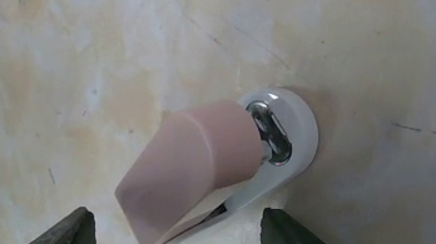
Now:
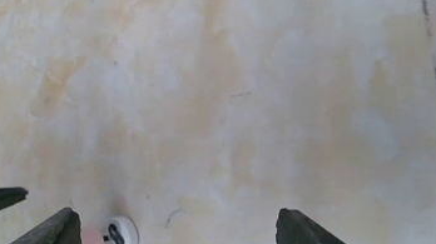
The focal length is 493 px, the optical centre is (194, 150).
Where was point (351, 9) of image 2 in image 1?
out of view
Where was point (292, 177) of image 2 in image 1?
out of view
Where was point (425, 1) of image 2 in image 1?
out of view
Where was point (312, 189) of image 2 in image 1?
out of view
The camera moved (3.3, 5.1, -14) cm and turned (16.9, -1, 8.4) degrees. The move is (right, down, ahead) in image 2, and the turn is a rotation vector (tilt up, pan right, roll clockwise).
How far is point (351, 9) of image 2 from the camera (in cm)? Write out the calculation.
In image 1: out of view, so can't triangulate
Depth by eye ≈ 21.5 cm
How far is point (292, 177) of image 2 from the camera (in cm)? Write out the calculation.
In image 1: out of view, so can't triangulate
Depth by eye ≈ 23.8 cm
